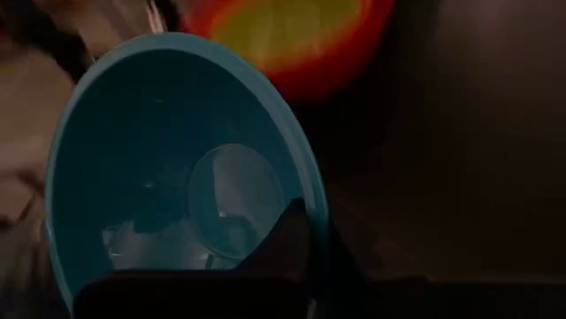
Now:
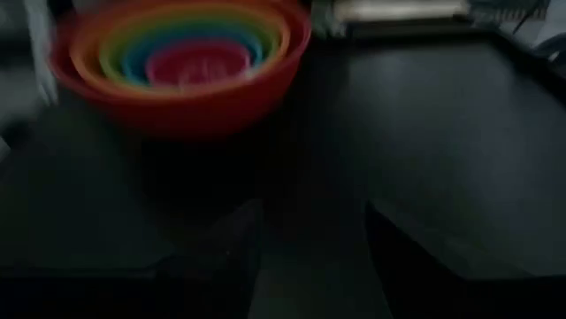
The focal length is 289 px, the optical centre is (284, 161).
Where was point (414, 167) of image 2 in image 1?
[536, 83]
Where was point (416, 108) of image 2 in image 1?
[535, 18]
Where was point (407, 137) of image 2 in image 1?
[524, 53]
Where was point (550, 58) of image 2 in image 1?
out of view
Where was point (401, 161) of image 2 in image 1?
[518, 80]
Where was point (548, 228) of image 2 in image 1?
out of view
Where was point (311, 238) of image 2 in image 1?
[425, 166]
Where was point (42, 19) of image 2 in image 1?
[164, 28]
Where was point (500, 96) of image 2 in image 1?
out of view
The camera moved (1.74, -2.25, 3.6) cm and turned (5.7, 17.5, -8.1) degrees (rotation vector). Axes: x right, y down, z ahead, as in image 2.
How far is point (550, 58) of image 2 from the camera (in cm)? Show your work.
Match in image 1: out of view, so can't triangulate
Estimated depth ~ 42.9 cm
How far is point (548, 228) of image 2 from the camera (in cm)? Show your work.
Match in image 1: out of view, so can't triangulate
Estimated depth ~ 26.0 cm
